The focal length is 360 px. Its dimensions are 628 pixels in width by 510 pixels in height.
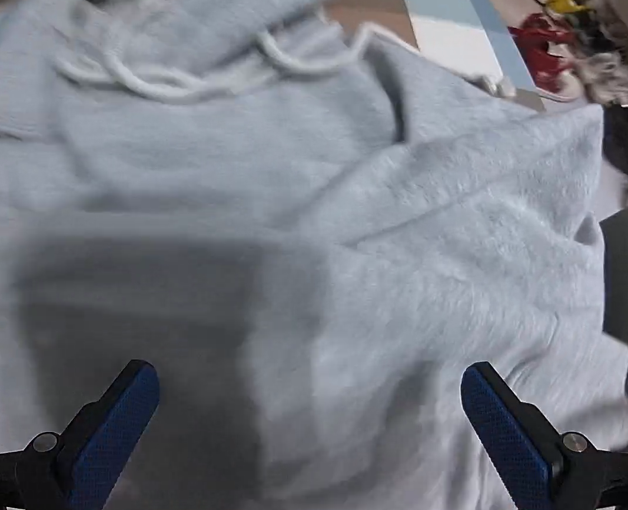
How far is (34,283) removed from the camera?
129 millimetres

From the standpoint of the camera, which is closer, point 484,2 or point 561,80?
point 484,2

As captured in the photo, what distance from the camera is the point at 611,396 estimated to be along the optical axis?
0.433 ft

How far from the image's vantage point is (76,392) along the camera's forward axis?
0.404 feet

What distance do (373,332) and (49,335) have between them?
139 millimetres

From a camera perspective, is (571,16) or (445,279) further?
(571,16)

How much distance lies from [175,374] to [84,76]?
145mm

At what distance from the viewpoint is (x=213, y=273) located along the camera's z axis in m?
0.13

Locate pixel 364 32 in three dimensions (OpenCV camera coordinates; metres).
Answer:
(0.028, -0.123, 0.173)

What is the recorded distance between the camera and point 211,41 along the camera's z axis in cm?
15.1

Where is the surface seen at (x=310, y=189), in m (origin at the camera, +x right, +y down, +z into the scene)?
(-0.001, -0.027, 0.149)

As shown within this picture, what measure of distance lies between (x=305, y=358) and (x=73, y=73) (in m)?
0.17

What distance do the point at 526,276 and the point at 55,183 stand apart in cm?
22.5

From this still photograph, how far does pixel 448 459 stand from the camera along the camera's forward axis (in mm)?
130

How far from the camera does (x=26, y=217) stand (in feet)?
0.45

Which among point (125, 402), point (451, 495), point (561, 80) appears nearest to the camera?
point (125, 402)

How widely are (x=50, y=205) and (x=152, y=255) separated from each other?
2.86 inches

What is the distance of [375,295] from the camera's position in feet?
0.45

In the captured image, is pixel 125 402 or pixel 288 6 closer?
pixel 125 402

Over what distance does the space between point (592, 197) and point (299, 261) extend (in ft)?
0.48

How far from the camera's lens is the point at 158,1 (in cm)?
13.6

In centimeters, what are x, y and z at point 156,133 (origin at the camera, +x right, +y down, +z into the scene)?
(-6.8, -5.3, 14.2)

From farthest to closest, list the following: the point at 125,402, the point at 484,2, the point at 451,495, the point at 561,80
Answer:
the point at 561,80, the point at 484,2, the point at 451,495, the point at 125,402
